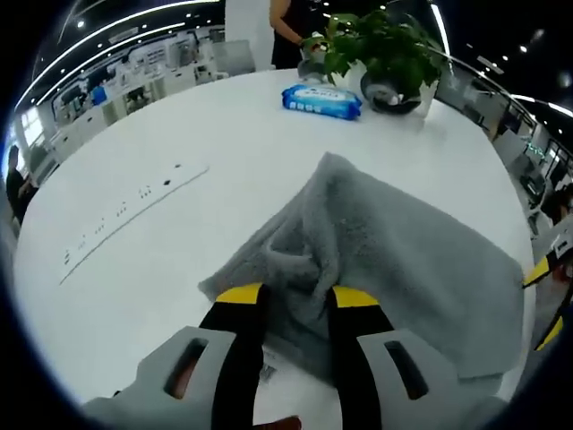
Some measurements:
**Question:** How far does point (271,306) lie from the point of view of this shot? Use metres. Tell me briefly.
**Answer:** The range from the camera to point (271,306) is 0.105 metres.

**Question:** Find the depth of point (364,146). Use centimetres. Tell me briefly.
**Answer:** Point (364,146) sits 27.7 centimetres from the camera.

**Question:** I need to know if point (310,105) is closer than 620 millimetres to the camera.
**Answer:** Yes.

